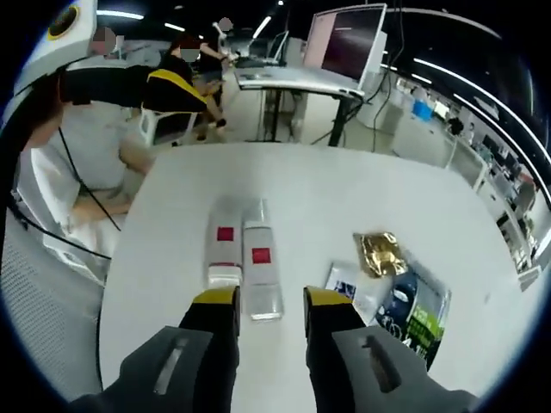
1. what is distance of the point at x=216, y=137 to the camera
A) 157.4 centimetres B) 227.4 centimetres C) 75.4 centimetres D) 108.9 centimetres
A
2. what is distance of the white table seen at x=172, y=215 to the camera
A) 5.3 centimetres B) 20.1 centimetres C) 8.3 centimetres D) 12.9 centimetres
B
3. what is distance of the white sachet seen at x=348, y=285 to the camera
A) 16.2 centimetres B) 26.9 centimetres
A
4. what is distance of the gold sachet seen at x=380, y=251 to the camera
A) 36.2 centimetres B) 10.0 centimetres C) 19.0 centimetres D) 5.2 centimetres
C
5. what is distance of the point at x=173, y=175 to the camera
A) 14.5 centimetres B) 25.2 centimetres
B
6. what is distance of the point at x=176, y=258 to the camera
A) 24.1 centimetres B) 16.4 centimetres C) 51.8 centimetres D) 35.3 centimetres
B
